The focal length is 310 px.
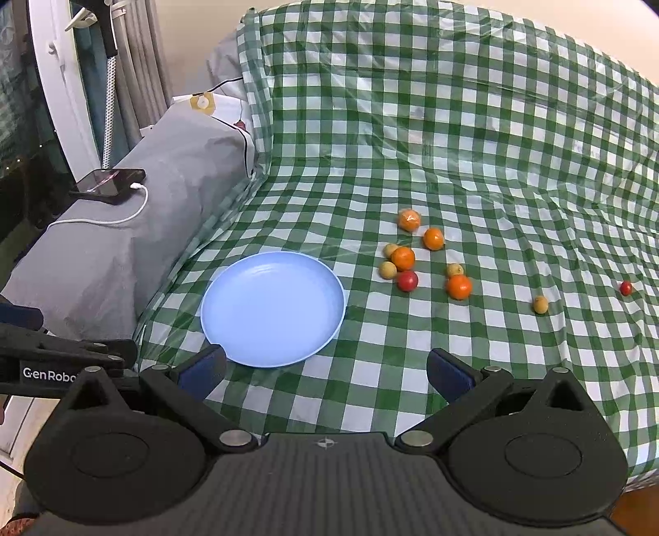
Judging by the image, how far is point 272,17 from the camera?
1.748 ft

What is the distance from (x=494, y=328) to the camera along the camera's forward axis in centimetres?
38.9

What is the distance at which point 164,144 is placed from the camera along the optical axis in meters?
0.47

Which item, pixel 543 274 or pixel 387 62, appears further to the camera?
pixel 387 62

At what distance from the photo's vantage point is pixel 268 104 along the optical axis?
1.950 ft

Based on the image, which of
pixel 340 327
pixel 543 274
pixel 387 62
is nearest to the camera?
pixel 340 327

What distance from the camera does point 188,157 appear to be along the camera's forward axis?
0.48 metres

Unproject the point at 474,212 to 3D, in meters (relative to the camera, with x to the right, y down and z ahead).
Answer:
(0.299, -0.131, 0.570)

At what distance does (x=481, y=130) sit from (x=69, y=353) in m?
0.77

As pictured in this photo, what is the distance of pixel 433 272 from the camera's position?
47.1 centimetres

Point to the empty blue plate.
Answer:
(214,284)

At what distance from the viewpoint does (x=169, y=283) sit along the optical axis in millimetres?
435

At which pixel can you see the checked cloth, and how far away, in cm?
(453,144), 61.8 cm

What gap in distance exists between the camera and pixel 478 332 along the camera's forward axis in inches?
15.21

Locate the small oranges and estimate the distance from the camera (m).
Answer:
[403, 258], 0.463 m

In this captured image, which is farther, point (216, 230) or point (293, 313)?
point (216, 230)

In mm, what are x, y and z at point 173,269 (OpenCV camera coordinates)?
(-247, -12, 452)

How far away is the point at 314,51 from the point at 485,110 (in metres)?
0.41

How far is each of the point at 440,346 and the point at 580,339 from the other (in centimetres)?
25.3

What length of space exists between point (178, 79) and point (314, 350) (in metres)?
1.08
